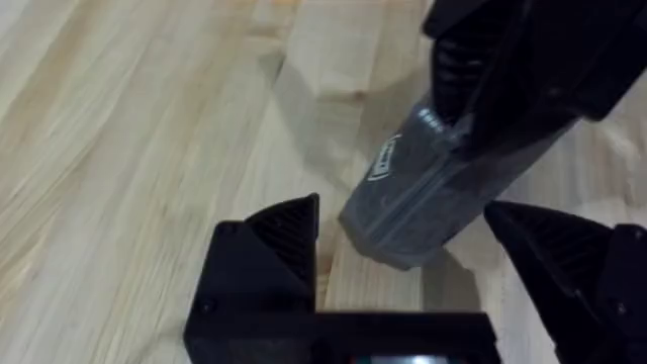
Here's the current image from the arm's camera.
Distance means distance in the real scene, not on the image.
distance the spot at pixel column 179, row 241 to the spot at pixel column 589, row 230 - 27.1 centimetres
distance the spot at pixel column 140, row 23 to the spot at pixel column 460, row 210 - 36.8 centimetres
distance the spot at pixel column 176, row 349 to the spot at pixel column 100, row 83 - 25.7 centimetres
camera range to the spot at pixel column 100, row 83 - 35.5 centimetres
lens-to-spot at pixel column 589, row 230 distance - 16.1 centimetres
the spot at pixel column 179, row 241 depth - 29.8 centimetres
